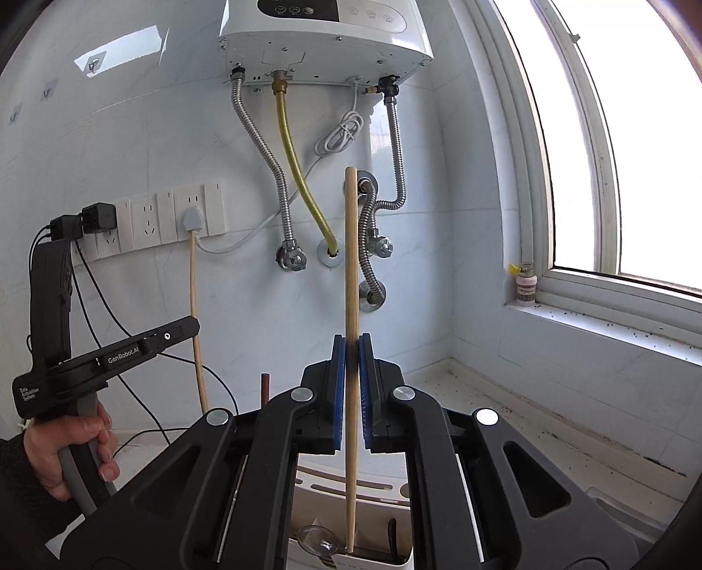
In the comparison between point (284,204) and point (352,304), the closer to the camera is point (352,304).
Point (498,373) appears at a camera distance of 48.9 cm.
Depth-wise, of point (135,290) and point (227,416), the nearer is point (227,416).
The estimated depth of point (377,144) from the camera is 47.9 cm.
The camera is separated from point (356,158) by 47.1 cm.
